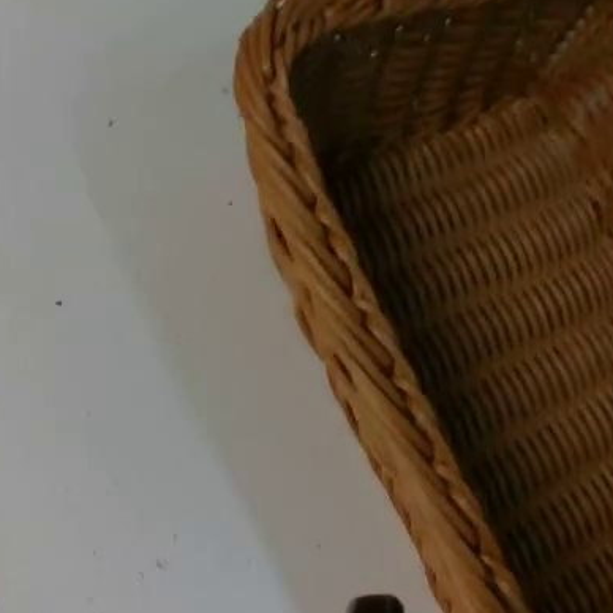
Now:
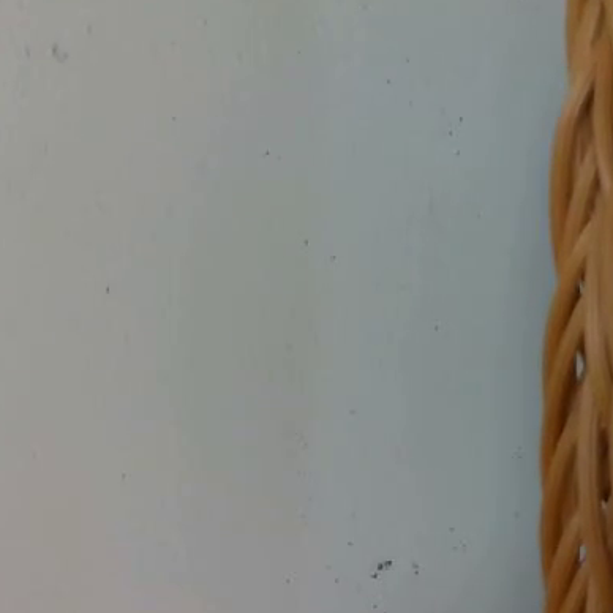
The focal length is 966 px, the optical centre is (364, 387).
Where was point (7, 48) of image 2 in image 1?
[137, 556]
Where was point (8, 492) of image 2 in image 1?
out of view
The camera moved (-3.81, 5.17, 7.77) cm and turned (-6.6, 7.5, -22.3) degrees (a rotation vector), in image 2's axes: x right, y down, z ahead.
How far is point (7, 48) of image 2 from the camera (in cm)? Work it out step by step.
Match in image 1: (137, 556)
Lens distortion: small
Without the rotation = (137, 556) rotated by (6.6, -7.5, 22.3) degrees = (-24, 324)
Shift in y = 324 - 48 = 276 px
Pixels from centre = 324 - 387 = -63 px
Depth = (focal length * move down - pixels from centre * move ahead) / shift = (966 * 5.17 - (-63) * 7.77) / 276 = (4994.22 - (-489.51)) / 276 = 5483.73 / 276 = 19.9 cm
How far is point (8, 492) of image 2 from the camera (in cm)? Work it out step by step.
Match in image 1: out of view, so can't triangulate
Depth ~ 20.9 cm
